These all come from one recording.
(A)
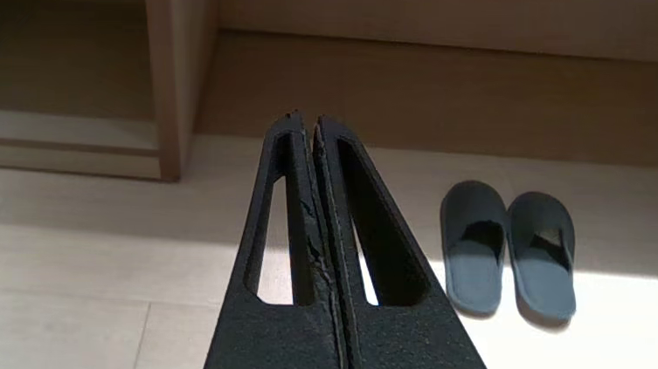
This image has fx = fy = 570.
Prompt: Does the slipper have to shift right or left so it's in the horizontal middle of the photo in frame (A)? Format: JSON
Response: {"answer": "left"}

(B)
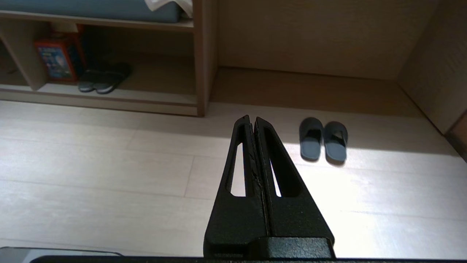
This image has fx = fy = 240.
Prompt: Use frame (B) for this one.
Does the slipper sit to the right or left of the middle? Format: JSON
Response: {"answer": "right"}

